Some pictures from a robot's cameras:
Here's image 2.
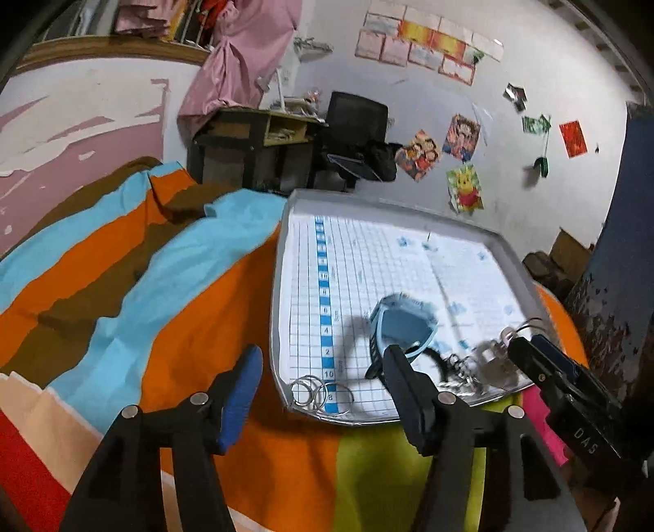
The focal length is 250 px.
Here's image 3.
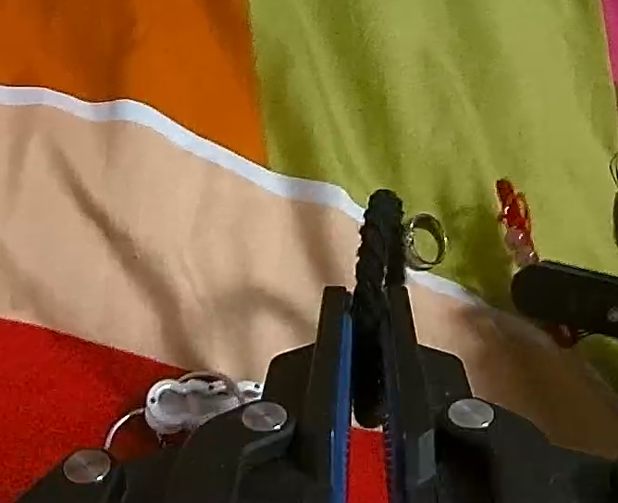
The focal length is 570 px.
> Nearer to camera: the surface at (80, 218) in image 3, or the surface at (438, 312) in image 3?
I'd say the surface at (80, 218) in image 3.
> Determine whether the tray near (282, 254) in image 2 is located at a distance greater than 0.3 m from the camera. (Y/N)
N
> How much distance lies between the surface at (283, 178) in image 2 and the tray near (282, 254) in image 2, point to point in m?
It's about 2.09 m.
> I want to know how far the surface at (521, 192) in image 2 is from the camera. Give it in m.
The camera is 1.58 m from the surface at (521, 192) in image 2.
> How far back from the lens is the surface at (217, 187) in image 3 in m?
Its depth is about 0.19 m.
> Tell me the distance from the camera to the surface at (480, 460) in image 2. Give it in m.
Approximately 0.17 m.
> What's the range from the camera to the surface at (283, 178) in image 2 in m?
It's roughly 2.08 m from the lens.
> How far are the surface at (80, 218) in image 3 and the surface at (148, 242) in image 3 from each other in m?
Best guess: 0.02 m.
